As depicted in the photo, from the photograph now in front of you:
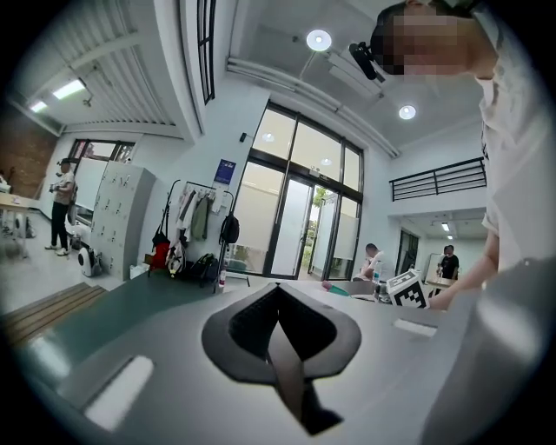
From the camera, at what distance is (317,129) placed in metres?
3.277

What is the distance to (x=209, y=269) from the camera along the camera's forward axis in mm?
1773

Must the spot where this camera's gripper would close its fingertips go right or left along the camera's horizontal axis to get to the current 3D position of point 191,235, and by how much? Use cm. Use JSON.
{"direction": "left", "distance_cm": 118.8}

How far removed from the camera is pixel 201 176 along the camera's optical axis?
204.8cm

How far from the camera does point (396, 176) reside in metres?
3.617

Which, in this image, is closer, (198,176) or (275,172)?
(198,176)

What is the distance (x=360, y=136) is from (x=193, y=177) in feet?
15.531

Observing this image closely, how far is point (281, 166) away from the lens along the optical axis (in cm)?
279.6

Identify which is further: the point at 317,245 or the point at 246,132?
the point at 317,245

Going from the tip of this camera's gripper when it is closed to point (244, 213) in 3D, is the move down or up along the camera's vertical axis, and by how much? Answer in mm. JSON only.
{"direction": "up", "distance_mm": 175}

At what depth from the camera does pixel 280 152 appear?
2854 mm

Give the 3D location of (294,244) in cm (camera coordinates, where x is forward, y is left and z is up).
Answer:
(290.4, -37.7, -56.7)

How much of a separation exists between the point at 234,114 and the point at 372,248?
3.715 metres

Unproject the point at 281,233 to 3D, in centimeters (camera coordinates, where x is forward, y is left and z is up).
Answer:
(280.6, -8.1, -29.9)

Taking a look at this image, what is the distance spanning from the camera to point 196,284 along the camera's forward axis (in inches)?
63.17

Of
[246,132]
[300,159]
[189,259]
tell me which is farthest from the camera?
[300,159]

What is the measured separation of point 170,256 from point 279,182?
2435 millimetres

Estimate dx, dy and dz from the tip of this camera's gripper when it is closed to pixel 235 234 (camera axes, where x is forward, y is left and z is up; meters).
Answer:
(1.816, 0.646, -0.170)

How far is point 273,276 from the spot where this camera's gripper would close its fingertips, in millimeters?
2850

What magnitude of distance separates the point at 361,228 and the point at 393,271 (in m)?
2.041

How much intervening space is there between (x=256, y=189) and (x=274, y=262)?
5.233 ft

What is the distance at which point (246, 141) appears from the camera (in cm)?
233.6

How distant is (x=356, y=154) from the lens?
12.473 feet

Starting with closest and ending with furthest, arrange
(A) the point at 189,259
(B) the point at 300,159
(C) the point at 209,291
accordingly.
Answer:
(C) the point at 209,291 < (A) the point at 189,259 < (B) the point at 300,159

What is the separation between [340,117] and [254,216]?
3.770 meters

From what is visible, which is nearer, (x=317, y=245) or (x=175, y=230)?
(x=175, y=230)

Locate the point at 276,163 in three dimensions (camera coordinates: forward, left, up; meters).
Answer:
(2.762, 0.031, 1.225)
